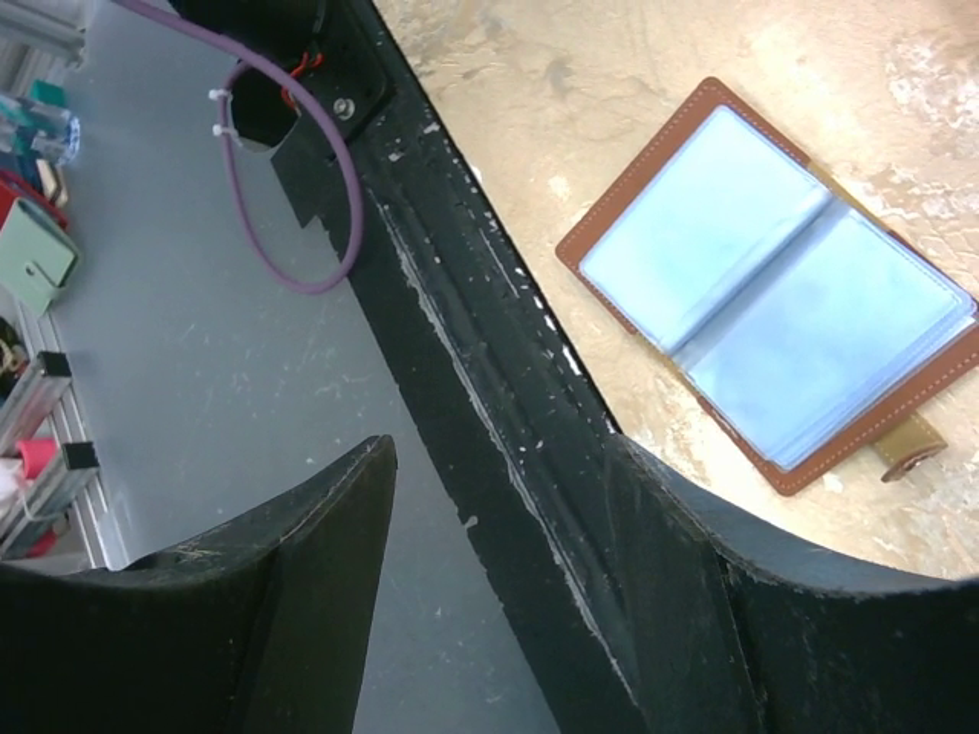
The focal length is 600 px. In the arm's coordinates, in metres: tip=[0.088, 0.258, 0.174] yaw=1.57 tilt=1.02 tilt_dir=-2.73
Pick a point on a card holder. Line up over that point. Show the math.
Card holder: at (803, 321)
Going straight down, the gripper lands at: (688, 419)
Offset right in the image ≈ 0.051 m
Offset up in the image ≈ 0.043 m
Image right, in the arm's axes = (cos(yaw), sin(yaw)) = (cos(1.57), sin(1.57)) = (0.001, 1.000)
Image up, in the arm's axes = (-sin(yaw), cos(yaw)) = (-1.000, 0.001)
Move = offset right × image right + offset up × image up = 0.051 × (0.001, 1.000) + 0.043 × (-1.000, 0.001) = (-0.043, 0.051) m
Target = tip + move = (0.088, 0.258) + (-0.043, 0.051) = (0.045, 0.309) m
Length of the move = √((-0.043)² + 0.051²) = 0.067 m
Lined up before moving (within 0.02 m)? 0.067 ≥ 0.02, so no
